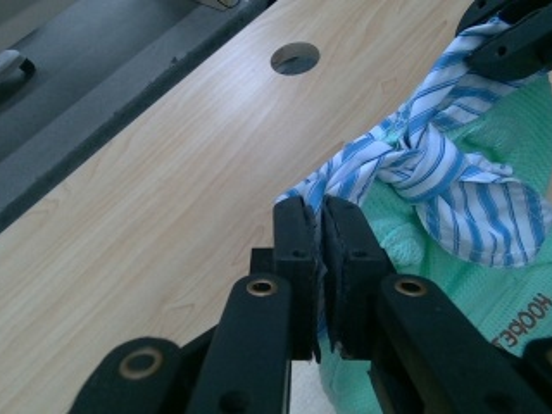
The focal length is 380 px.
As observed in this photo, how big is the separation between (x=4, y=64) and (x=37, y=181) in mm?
560

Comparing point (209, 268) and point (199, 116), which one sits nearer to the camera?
point (209, 268)

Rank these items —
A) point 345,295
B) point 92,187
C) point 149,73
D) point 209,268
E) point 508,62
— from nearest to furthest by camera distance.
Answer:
point 345,295 → point 508,62 → point 209,268 → point 92,187 → point 149,73

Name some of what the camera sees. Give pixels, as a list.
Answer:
- garment (459, 285)

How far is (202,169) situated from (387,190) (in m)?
0.223

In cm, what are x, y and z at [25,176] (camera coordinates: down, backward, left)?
(-9.3, -113.7, 77.0)

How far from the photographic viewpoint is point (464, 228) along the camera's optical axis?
11.5cm

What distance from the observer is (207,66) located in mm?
384

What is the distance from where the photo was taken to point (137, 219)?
0.302 meters

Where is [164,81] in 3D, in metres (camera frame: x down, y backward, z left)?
(-0.419, -1.249, 0.373)

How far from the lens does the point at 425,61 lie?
0.333m

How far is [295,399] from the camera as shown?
21.5cm

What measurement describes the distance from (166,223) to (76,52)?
145.1cm

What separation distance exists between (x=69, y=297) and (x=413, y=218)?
10.18 inches

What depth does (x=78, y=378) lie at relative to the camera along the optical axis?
0.802 feet

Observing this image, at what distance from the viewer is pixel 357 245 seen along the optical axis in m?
0.077

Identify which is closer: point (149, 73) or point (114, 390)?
point (114, 390)

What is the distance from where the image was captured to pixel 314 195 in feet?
0.330
